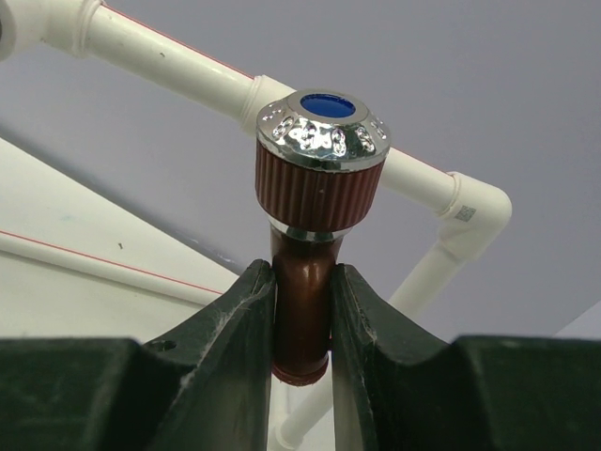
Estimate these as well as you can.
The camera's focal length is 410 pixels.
**Estimate the camera's range to the reddish-brown faucet @ column 319, row 178.**
104 millimeters.

**Depth reading at point column 516, row 71?**
429 millimeters.

**What's the as-the-crow-flies distance from point column 250, row 55 to point column 375, row 41?**
152 millimeters.

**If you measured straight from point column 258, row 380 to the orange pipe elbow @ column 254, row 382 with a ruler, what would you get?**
Not in frame.

**Give a pixel on a corner elbow, and its distance along the optical axis in mm.**
column 484, row 207, 253 millimeters

